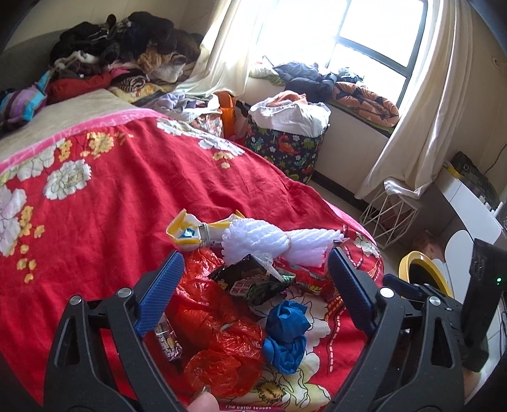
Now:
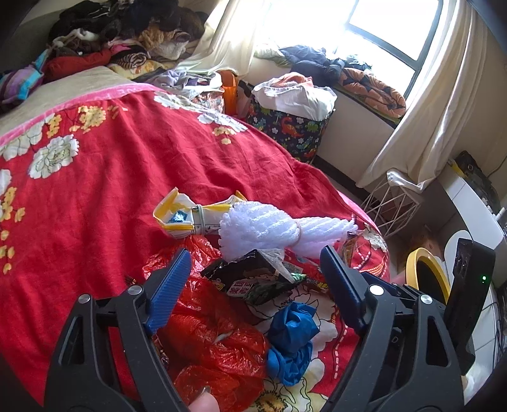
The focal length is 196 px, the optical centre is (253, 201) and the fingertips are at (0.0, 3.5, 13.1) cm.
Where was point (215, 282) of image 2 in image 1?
[220, 282]
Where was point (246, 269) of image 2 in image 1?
[243, 270]
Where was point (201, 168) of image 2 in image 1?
[204, 190]
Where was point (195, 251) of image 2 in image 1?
[202, 260]
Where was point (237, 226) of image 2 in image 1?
[236, 238]
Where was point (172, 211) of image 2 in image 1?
[182, 229]
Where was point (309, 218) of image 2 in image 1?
[299, 230]
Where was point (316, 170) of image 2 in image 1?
[308, 187]
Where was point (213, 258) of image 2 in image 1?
[218, 266]
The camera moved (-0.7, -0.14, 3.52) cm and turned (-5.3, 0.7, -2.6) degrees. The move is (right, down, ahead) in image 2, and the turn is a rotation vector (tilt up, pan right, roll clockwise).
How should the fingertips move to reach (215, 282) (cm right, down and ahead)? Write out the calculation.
In image 1: (220, 282)
Lens distortion: small
Corrected for the turn = (220, 282) rotated by (5.3, -0.7, 2.6) degrees = (216, 260)
Parallax in y = 260 − 282 = -22 px
Pixels from centre = 260 − 201 = 59 px
Depth = (focal length × move down − pixels from centre × move ahead) / parallax = (196 × (-0.14) − 59 × 3.52) / (-22) = (-27.44 − 207.68) / (-22) = -235.12 / (-22) = 10.7 cm
Right of the camera ≈ -2.2 cm
Down from the camera ≈ 4.7 cm
From the fingertips = (right, down, depth) − fingertips = (-2.2, 4.7, 10.7) − (0.0, 3.5, 13.1) = (-2.2, 1.2, -2.4) cm
Would the fingertips close on that exact spot? maybe
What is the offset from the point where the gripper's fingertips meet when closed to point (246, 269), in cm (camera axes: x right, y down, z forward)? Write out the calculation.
In image 1: (243, 270)
Lens distortion: small
Corrected for the turn = (243, 270) rotated by (5.3, -0.7, 2.6) degrees = (238, 250)
Parallax in y = 250 − 269 = -19 px
Pixels from centre = 250 − 201 = 49 px
Depth = (focal length × move down − pixels from centre × move ahead) / parallax = (196 × (-0.14) − 49 × 3.52) / (-19) = (-27.44 − 172.48) / (-19) = -199.92 / (-19) = 10.5 cm
Right of the camera ≈ -0.4 cm
Down from the camera ≈ 3.8 cm
From the fingertips = (right, down, depth) − fingertips = (-0.4, 3.8, 10.5) − (0.0, 3.5, 13.1) = (-0.4, 0.3, -2.6) cm
Would the fingertips close on that exact spot? maybe
